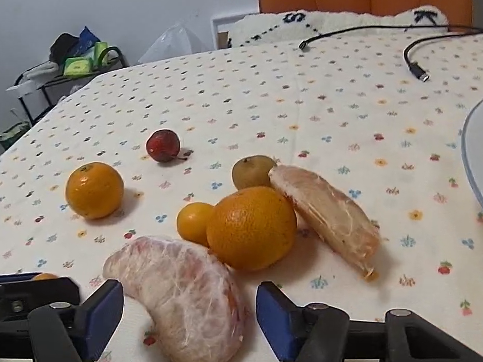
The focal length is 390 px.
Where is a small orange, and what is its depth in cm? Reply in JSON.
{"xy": [93, 185], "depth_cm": 24.4}
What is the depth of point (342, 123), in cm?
26.6
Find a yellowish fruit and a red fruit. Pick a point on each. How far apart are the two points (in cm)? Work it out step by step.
Yellowish fruit: at (253, 227), depth ~ 16.9 cm
Red fruit: at (165, 144), depth ~ 28.0 cm
Difference in the image plane ~ 7.0 cm
Depth difference = 28.0 - 16.9 = 11.1 cm
Distance = sqrt(difference in the image plane**2 + depth difference**2) = sqrt(7.0**2 + 11.1**2) = 13.1 cm
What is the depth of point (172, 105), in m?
0.381
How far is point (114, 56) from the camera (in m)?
1.840
